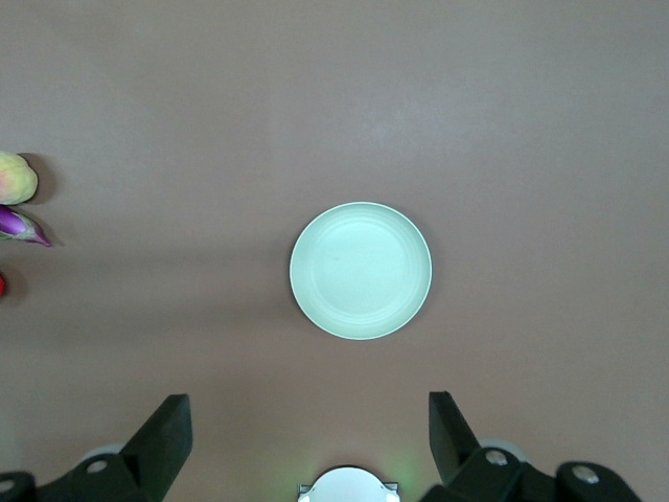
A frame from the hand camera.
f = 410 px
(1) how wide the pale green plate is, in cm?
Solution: approximately 22.4 cm
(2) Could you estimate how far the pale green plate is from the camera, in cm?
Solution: approximately 66.1 cm
